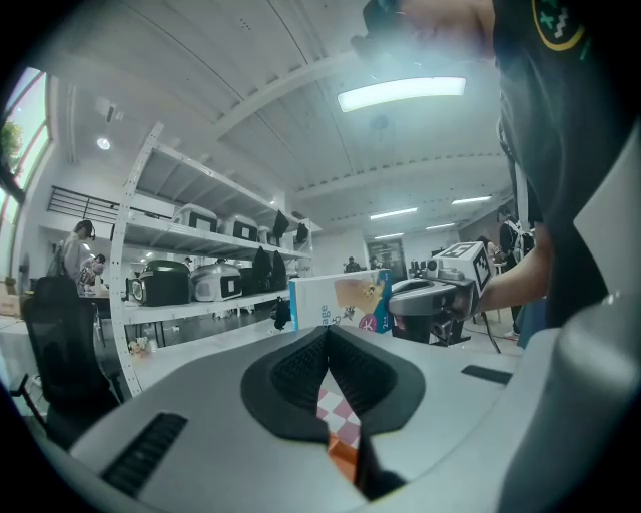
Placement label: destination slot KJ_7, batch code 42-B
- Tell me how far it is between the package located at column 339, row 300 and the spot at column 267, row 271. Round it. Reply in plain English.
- As the crow flies, the package located at column 339, row 300 to the spot at column 267, row 271 is 1.1 m.
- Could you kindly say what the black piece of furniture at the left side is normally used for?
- Sitting on
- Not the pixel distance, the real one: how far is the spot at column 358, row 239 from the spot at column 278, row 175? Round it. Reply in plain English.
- The straight-line distance between the spot at column 358, row 239 and the spot at column 278, row 175 is 3.8 m.
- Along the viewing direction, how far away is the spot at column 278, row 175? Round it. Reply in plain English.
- The camera is separated from the spot at column 278, row 175 by 2.5 m.
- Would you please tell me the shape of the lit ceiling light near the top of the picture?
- A long rectangle
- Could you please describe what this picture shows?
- A wide-angle view from a gripper in a bright workshop-like room, with a colourful box in front of the jaws, a person holding a device on the right, and white shelves of equipment on the left.
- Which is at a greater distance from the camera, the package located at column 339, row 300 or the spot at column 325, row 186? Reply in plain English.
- Between the package located at column 339, row 300 and the spot at column 325, row 186, the more distant from the lens is the spot at column 325, row 186.
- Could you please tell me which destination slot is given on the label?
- KJ_7
